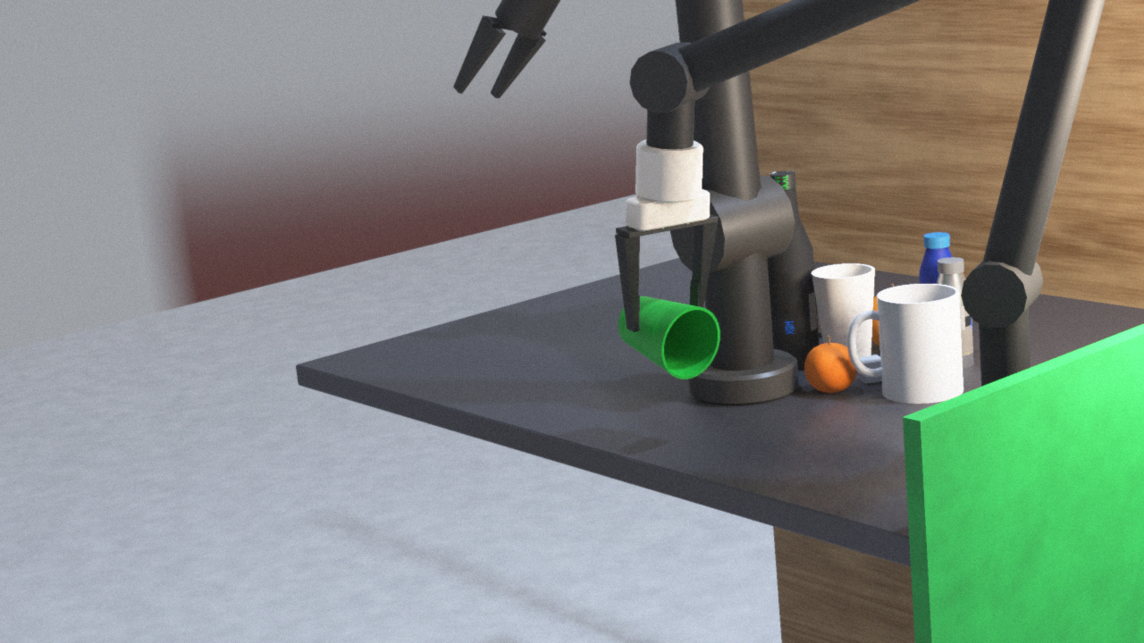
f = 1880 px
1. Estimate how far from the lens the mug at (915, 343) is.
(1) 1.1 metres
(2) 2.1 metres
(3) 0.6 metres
2
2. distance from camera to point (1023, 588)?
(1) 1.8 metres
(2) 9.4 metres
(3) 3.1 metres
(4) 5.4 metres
1
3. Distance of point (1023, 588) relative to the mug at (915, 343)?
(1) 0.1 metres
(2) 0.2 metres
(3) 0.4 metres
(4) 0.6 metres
3
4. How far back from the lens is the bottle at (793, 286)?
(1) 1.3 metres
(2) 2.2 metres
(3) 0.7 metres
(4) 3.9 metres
2
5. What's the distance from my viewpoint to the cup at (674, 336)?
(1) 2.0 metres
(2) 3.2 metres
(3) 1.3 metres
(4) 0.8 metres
1
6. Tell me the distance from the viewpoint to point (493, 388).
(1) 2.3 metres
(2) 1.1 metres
1
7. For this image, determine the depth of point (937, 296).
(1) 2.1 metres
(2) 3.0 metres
1
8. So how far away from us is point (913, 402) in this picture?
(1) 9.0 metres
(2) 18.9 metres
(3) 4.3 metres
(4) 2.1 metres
4
